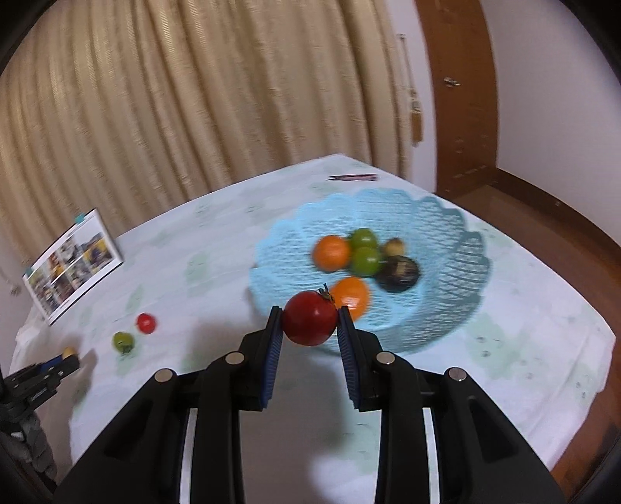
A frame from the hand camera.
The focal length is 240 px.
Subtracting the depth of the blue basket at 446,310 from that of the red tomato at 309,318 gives -5.2 cm.
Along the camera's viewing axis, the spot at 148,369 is 19.9 cm out.
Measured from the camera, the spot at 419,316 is 18.5 cm away.
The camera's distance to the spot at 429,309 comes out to 18.5 cm.
